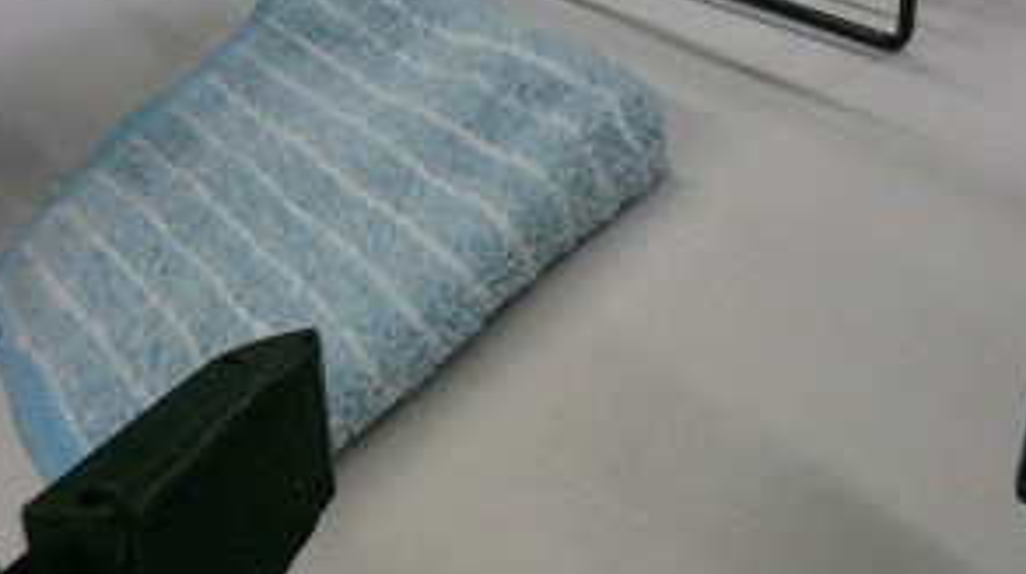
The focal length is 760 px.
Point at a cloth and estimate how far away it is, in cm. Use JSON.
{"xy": [337, 204], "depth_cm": 18.9}
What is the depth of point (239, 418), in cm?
7.2
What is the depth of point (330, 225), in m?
0.186
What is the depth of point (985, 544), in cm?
13.2
